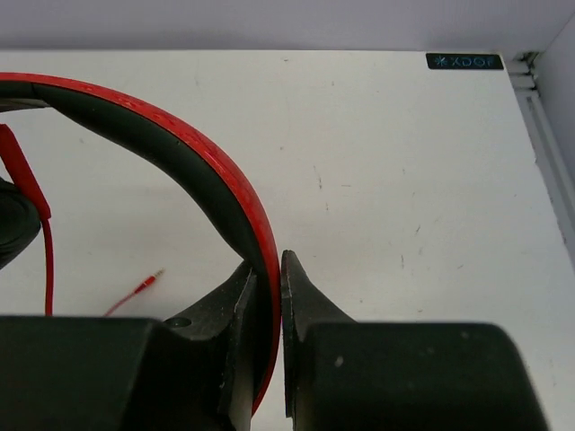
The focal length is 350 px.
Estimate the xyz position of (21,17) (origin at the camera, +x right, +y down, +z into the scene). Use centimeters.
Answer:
(-38.5, -29.3, 50.4)

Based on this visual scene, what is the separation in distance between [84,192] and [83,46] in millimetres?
274

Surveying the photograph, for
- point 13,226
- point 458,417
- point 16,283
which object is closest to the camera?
point 458,417

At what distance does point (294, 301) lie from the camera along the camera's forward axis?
0.323 feet

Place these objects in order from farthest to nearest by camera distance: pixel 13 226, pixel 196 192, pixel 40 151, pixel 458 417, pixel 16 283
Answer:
1. pixel 40 151
2. pixel 16 283
3. pixel 13 226
4. pixel 196 192
5. pixel 458 417

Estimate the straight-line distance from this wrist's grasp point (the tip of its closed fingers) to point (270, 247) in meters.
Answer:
0.034

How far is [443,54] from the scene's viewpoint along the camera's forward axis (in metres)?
0.518

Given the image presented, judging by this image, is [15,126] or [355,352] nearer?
[355,352]

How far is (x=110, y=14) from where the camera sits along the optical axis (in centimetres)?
49.6

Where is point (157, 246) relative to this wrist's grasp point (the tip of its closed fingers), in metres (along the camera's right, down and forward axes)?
(-0.141, 0.012, 0.247)

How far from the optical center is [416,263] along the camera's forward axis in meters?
0.387

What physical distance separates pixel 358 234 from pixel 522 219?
19.6 centimetres

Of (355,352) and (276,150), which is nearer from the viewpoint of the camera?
(355,352)

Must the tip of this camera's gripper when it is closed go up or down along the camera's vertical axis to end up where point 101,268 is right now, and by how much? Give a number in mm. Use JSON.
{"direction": "down", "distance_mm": 37}

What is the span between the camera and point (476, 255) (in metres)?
0.390

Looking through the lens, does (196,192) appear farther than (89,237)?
No

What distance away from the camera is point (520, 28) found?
491 millimetres

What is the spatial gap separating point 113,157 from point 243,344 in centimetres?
43.4

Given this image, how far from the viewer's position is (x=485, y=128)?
0.462 m

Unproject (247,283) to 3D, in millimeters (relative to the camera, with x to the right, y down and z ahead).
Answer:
(-13, 20, 112)

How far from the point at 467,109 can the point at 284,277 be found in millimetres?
463

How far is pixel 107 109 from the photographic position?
102 millimetres

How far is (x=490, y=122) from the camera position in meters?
0.466

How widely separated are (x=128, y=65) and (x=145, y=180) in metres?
0.204

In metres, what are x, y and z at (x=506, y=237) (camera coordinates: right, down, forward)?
(0.250, 0.019, 0.398)

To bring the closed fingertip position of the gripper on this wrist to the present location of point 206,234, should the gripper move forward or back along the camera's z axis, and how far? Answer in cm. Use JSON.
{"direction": "forward", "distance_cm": 25.3}

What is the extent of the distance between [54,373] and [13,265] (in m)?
0.460
